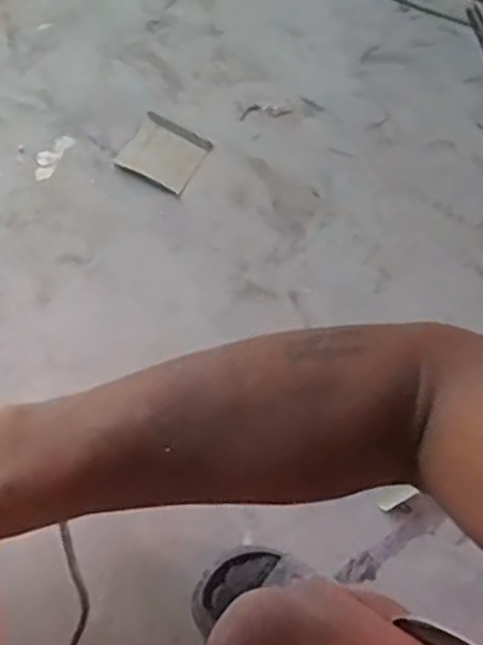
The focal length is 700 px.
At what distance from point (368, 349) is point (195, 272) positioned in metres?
0.649

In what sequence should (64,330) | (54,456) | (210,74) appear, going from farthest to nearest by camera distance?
(210,74) > (64,330) > (54,456)

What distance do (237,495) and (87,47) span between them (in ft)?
3.327

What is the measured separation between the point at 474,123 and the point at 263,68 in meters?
0.357

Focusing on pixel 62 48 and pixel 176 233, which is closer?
pixel 176 233

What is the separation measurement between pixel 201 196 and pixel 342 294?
25.5 cm

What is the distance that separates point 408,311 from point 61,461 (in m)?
0.748

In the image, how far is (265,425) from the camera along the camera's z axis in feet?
1.081

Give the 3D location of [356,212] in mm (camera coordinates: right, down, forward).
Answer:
(171, -165, 1049)

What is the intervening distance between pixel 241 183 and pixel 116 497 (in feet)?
2.602

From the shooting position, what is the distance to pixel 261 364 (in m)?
0.335

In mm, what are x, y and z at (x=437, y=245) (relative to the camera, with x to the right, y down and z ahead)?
(285, -114, 1036)

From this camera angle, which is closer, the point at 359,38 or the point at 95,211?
the point at 95,211

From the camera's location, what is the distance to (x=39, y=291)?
950 millimetres

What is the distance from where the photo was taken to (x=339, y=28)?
1.200m

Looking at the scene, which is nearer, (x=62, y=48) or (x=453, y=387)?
(x=453, y=387)

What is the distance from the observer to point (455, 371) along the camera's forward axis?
327mm

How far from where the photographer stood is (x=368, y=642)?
1.290ft

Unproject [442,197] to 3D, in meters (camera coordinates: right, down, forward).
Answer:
(0.304, -0.191, 1.072)

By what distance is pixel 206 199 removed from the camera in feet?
3.400

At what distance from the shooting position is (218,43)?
46.05 inches

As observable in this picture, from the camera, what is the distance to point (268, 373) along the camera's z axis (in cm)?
33.1

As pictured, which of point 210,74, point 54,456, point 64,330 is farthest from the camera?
point 210,74
